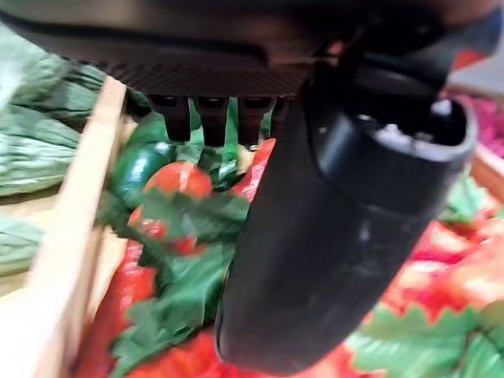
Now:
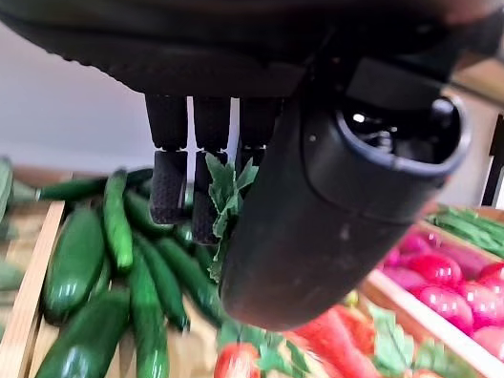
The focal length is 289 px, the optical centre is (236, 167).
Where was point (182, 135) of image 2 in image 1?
moved
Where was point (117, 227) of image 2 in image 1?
hidden
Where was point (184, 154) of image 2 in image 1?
moved
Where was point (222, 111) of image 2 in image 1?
moved
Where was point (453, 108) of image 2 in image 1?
on the gripper
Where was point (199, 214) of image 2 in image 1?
moved
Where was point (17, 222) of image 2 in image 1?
hidden
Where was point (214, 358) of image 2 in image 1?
hidden
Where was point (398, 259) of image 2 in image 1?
[490, 133]
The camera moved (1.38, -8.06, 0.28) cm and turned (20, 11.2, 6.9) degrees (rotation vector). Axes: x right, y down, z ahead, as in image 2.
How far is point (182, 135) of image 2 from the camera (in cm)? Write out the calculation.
Match in image 1: it moved, so can't triangulate
Depth by eye ~ 13.2 cm
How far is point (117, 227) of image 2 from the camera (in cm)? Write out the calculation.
Match in image 1: hidden, so can't triangulate
Depth by eye ~ 34.0 cm
